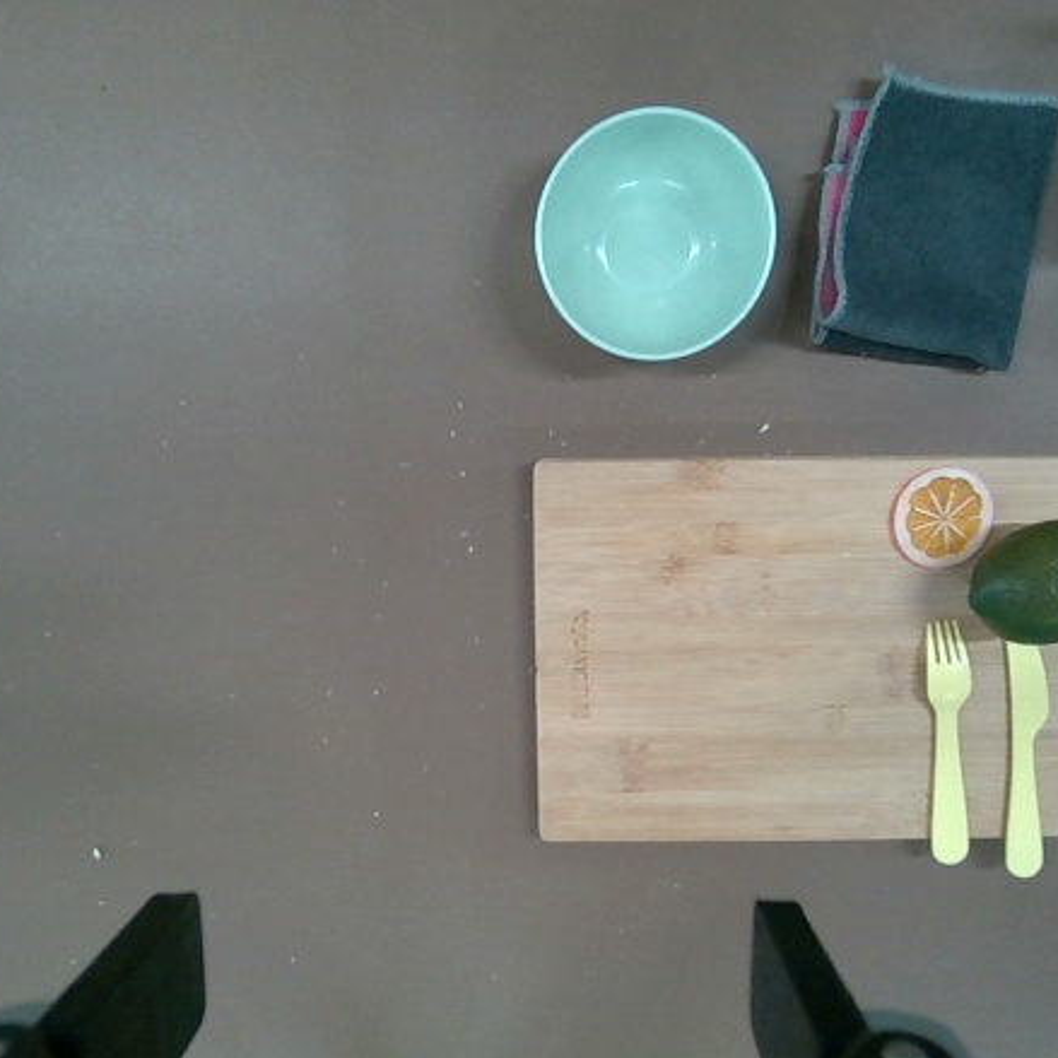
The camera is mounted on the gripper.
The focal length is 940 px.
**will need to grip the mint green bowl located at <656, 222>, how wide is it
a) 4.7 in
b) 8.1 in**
a

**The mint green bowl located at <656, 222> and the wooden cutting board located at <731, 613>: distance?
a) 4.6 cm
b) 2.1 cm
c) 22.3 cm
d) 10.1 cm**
c

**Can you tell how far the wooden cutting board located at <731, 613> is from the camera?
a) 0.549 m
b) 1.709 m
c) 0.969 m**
a

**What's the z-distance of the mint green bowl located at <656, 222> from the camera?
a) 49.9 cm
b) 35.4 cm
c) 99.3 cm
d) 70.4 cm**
a

